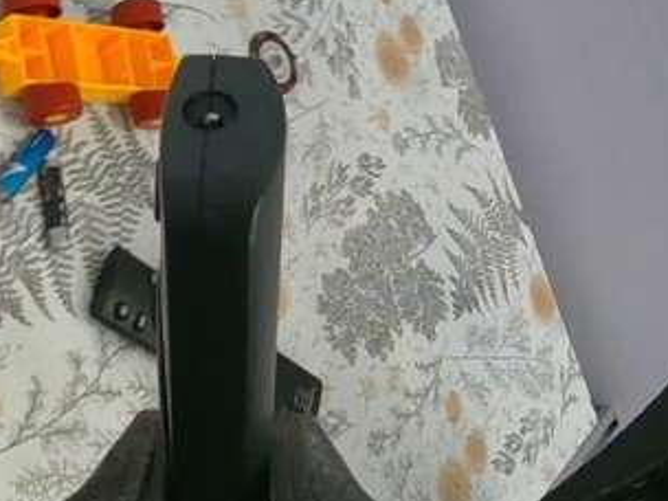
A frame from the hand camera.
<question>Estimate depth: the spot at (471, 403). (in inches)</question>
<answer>Somewhere near 26.7 in.</answer>
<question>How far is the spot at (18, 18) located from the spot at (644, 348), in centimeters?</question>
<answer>It comes to 59.5 cm.</answer>
